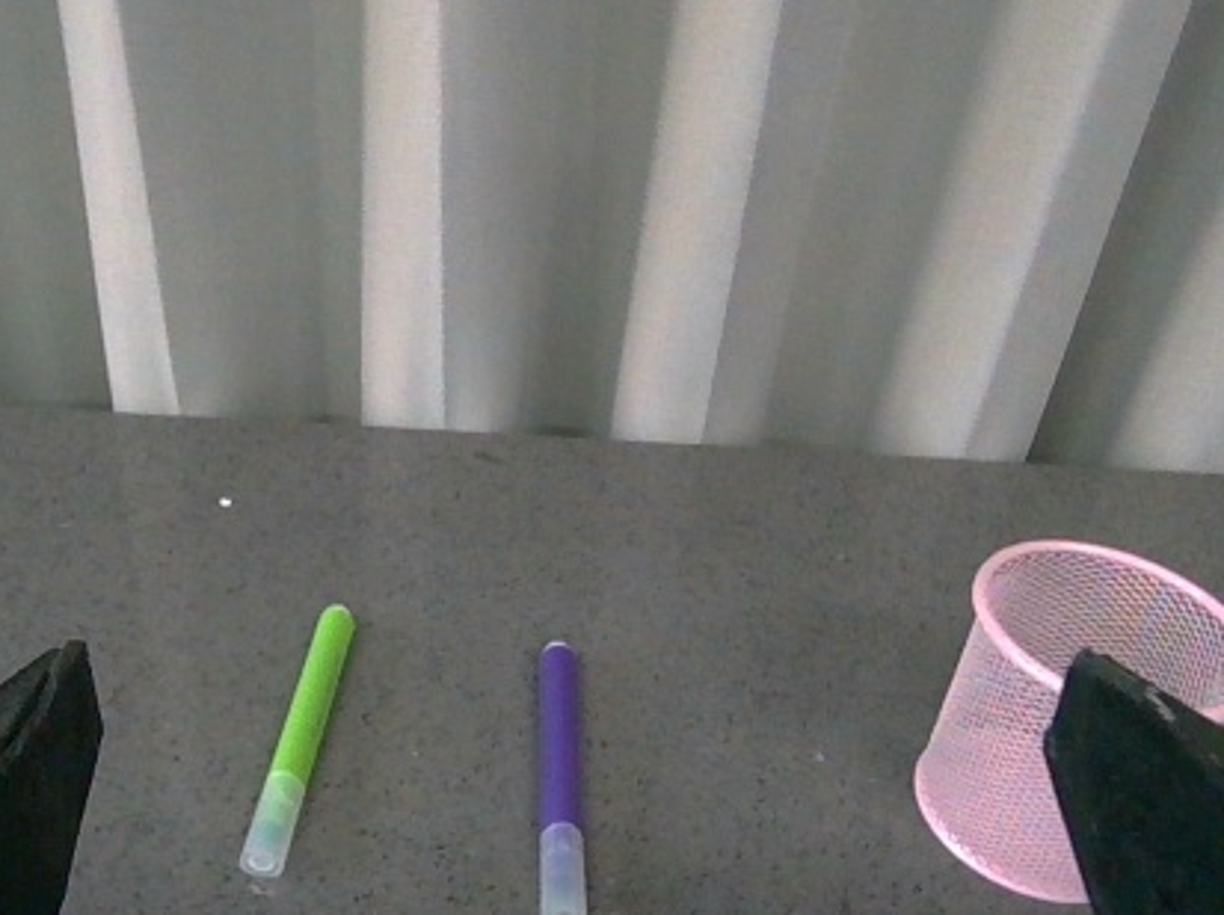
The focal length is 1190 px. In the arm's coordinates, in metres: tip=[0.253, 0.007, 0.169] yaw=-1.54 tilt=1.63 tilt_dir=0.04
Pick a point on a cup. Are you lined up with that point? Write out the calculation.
Cup: pixel (997, 753)
Going straight down, the gripper lands: below the image
Error right in the image: about 0.182 m
Error up in the image: about 0.232 m
Image right, in the arm's axes = (cos(yaw), sin(yaw)) = (cos(-1.54), sin(-1.54)) = (0.031, -1.000)
Image up, in the arm's axes = (-sin(yaw), cos(yaw)) = (1.000, 0.031)
Move = error right * image right + error up * image up = 0.182 * (0.031, -1.000) + 0.232 * (1.000, 0.031) = (0.238, -0.175) m
Goal = tip + move = (0.253, 0.007) + (0.238, -0.175) = (0.491, -0.168) m
Length of the move = sqrt(0.238^2 + (-0.175)^2) = 0.295 m
Lined up (within 0.02 m)? 0.295 >= 0.02, so no
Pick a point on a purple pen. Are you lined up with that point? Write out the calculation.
Purple pen: pixel (561, 777)
Going straight down, the gripper lands: below the image
Error right in the image: about 0.038 m
Error up in the image: about 0.266 m
Image right, in the arm's axes = (cos(yaw), sin(yaw)) = (cos(-1.54), sin(-1.54)) = (0.031, -1.000)
Image up, in the arm's axes = (-sin(yaw), cos(yaw)) = (1.000, 0.031)
Move = error right * image right + error up * image up = 0.038 * (0.031, -1.000) + 0.266 * (1.000, 0.031) = (0.267, -0.030) m
Goal = tip + move = (0.253, 0.007) + (0.267, -0.030) = (0.520, -0.023) m
Length of the move = sqrt(0.267^2 + (-0.030)^2) = 0.269 m
Lined up (within 0.02 m)? 0.269 >= 0.02, so no
